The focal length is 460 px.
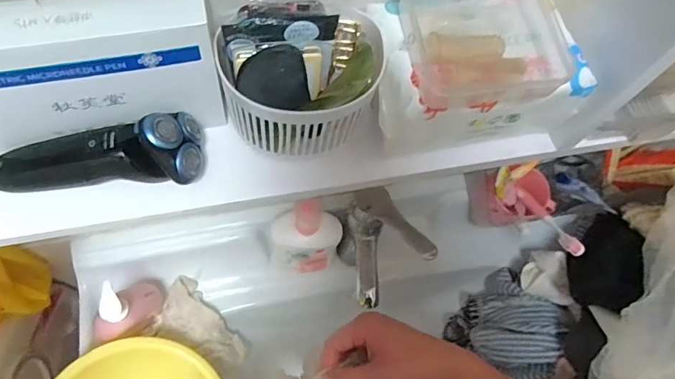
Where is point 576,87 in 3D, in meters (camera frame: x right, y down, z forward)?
(0.170, -0.074, 0.341)

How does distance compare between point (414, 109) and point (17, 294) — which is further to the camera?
point (17, 294)

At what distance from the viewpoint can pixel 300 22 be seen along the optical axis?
308mm

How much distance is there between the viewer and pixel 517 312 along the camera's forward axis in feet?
2.229

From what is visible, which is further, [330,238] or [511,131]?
[330,238]

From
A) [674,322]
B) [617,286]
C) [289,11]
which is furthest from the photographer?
[617,286]

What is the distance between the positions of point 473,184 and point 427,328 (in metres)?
0.268

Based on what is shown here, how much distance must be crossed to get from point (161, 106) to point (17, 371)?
19.73 inches

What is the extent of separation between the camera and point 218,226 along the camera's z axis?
2.163 feet

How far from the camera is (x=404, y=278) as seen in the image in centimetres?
77.3

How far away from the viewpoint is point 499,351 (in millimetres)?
668

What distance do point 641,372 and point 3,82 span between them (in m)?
0.631

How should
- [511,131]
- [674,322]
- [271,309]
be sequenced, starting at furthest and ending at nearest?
[271,309] > [674,322] > [511,131]

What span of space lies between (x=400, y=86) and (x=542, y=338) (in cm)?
47.0

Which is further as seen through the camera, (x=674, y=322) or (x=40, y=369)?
(x=40, y=369)

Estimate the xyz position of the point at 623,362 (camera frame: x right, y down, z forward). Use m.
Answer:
(0.300, 0.182, 0.519)

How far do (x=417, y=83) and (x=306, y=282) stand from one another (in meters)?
0.465

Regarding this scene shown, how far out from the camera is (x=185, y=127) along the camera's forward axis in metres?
0.335

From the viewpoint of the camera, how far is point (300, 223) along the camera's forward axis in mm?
578

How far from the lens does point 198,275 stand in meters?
0.677

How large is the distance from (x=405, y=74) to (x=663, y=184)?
49.8 cm

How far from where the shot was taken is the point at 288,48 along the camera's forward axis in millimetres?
302

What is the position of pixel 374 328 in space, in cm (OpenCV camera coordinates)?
(3.5, 13.5, 45.5)
